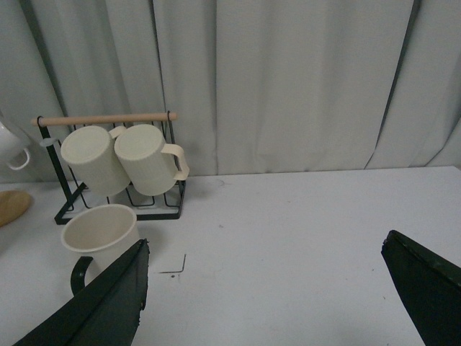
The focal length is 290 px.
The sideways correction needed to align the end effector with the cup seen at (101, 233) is 20.3 cm to the left.
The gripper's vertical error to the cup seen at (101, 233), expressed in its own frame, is 21.9 cm down.
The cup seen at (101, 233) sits 42.7 cm from the camera.
